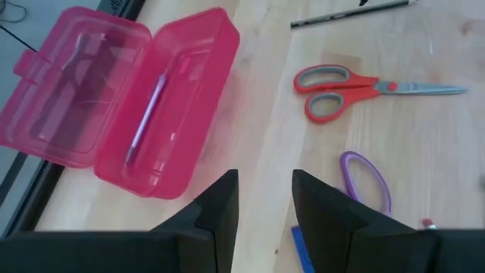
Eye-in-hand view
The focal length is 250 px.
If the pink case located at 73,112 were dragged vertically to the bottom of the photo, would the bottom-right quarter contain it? no
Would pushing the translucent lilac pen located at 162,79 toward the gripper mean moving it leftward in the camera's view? no
